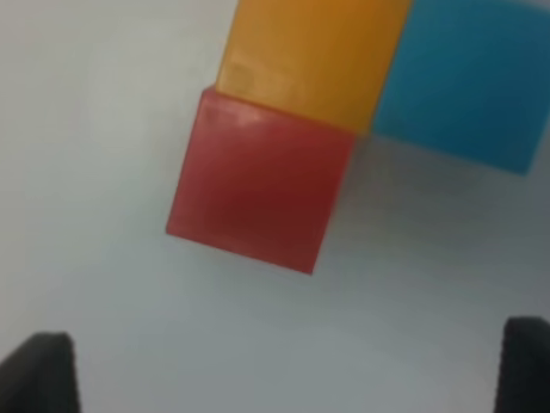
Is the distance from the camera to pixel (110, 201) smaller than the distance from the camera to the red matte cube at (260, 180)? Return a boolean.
false
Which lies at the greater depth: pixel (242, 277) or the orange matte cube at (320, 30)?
pixel (242, 277)
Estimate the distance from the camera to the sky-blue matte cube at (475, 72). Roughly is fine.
178 mm
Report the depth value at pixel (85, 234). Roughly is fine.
234 mm
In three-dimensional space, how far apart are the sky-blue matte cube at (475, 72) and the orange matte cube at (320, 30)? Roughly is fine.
39 mm
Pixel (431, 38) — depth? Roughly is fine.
176 mm
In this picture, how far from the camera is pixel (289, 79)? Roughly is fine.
179 mm
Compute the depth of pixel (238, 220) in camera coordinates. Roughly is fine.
190 mm
